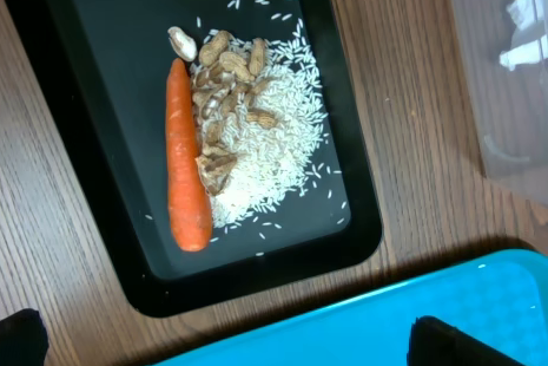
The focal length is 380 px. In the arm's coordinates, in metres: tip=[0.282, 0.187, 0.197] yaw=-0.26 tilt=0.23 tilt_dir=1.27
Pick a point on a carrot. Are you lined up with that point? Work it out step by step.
Carrot: pixel (189, 207)
Where the gripper would land: (225, 187)
Error right in the picture ≈ -0.025 m
Error up in the picture ≈ -0.014 m
Picture right, in the arm's axes = (cos(yaw), sin(yaw)) = (cos(-0.26), sin(-0.26)) = (0.966, -0.257)
Picture up, in the arm's axes = (-sin(yaw), cos(yaw)) = (0.257, 0.966)
Move = error right * picture right + error up * picture up = -0.025 * (0.966, -0.257) + (-0.014) * (0.257, 0.966) = (-0.028, -0.007) m
Target = tip + move = (0.282, 0.187) + (-0.028, -0.007) = (0.254, 0.180) m
Distance to move = sqrt((-0.028)^2 + (-0.007)^2) = 0.029 m
Lined up (within 0.02 m)? 0.029 >= 0.02, so no
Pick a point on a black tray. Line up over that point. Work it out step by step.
Black tray: pixel (92, 25)
Where the gripper would land: (225, 187)
Error right in the picture ≈ -0.094 m
Error up in the picture ≈ 0.109 m
Picture right, in the arm's axes = (cos(yaw), sin(yaw)) = (cos(-0.26), sin(-0.26)) = (0.966, -0.257)
Picture up, in the arm's axes = (-sin(yaw), cos(yaw)) = (0.257, 0.966)
Move = error right * picture right + error up * picture up = -0.094 * (0.966, -0.257) + 0.109 * (0.257, 0.966) = (-0.063, 0.129) m
Target = tip + move = (0.282, 0.187) + (-0.063, 0.129) = (0.219, 0.316) m
Distance to move = sqrt((-0.063)^2 + 0.129^2) = 0.144 m
Lined up before the move (within 0.02 m)? 0.144 >= 0.02, so no
